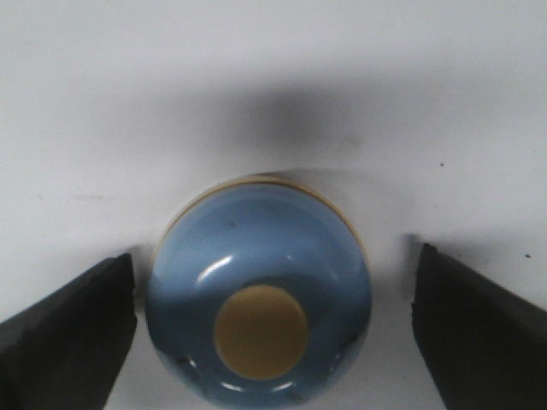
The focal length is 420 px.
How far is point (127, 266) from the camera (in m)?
0.108
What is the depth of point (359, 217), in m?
0.132
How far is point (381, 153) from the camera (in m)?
0.132
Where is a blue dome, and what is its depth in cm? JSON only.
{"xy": [257, 291], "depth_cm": 9.0}
